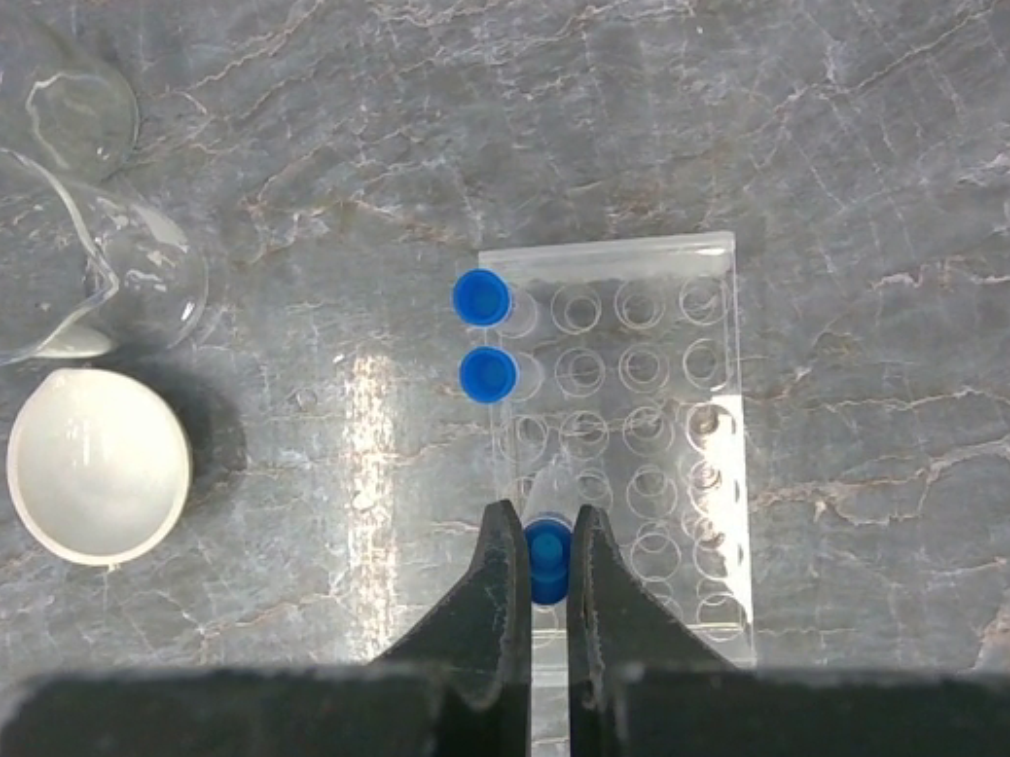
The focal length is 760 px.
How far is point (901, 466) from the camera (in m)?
0.252
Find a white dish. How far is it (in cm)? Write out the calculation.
Pixel: (96, 446)
Opposite edges: (99, 370), (99, 565)
Apparent size = 565 − 370 = 195 px
Real size ≈ 6.5 cm
Distance from the camera = focal length × real size ÷ apparent size = 760 × 6.5 ÷ 195 = 25.3 cm
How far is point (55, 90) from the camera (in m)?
0.246
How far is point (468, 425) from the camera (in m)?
0.263
